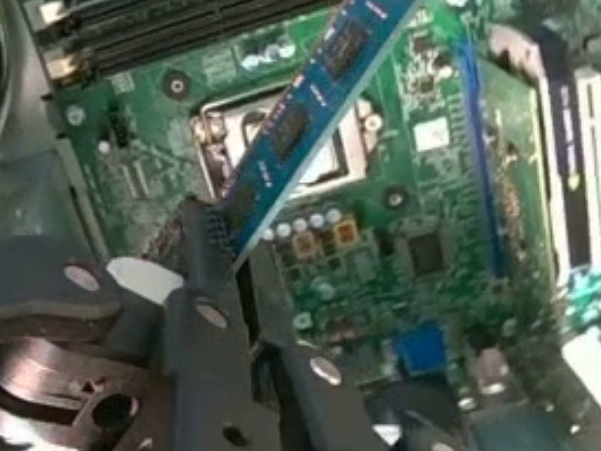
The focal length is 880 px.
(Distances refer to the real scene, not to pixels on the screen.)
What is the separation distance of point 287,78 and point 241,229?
0.692 feet

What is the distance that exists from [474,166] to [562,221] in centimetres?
7.1

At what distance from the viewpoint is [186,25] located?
0.343 m

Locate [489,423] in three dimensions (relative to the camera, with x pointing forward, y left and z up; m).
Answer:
(0.383, -0.080, -0.085)

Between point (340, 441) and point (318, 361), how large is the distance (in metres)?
0.022

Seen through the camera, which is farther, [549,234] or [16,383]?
[549,234]

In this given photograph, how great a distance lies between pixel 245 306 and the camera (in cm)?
14.5

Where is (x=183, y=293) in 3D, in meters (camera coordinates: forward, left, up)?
(0.128, 0.017, -0.010)

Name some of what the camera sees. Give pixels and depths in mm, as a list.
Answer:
- green motherboard [505, 84]: 326 mm
- ram [355, 27]: 162 mm

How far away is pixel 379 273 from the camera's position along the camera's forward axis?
1.323 feet

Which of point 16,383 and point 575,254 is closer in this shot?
point 16,383

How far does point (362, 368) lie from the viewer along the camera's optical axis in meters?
0.414

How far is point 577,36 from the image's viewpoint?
372mm

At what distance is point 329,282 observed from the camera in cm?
40.1

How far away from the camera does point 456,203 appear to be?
39.5cm

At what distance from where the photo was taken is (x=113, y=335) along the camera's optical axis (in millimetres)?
117

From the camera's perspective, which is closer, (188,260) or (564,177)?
(188,260)

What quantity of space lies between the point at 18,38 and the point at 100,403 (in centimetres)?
26.7
